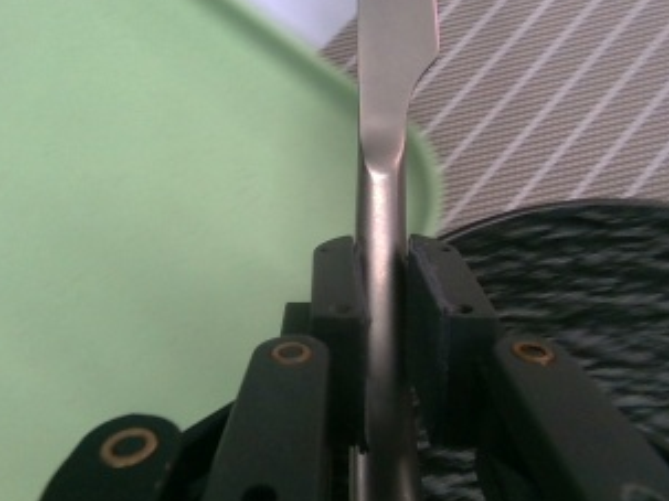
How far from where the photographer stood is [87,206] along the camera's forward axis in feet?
0.56

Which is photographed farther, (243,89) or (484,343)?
(243,89)

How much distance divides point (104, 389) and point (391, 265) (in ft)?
0.36

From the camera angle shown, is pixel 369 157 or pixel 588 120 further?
pixel 588 120

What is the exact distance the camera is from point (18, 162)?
17.7 cm

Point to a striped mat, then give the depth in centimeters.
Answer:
(586,84), 16.3 centimeters

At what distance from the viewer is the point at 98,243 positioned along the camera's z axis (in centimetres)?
16.8

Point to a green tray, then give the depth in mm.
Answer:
(36, 206), 173 mm

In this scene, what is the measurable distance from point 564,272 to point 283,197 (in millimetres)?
90

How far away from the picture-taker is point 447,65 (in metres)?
0.17

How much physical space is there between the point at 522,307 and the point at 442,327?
6.8 centimetres

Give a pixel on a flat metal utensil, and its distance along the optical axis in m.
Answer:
[396, 118], 0.114 m

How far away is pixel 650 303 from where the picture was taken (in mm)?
130

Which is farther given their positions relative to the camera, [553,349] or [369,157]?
[369,157]

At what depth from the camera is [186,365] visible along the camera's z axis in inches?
6.14

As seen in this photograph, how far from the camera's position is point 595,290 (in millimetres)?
132

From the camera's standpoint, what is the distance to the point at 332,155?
0.539ft

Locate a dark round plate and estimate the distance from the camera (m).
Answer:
(665, 305), 0.130 m

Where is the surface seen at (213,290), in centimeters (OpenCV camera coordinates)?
(-4.0, 1.3, 16.0)

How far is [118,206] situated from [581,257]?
0.15m

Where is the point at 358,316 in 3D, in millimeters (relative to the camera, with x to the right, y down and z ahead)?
(4, 10, 76)
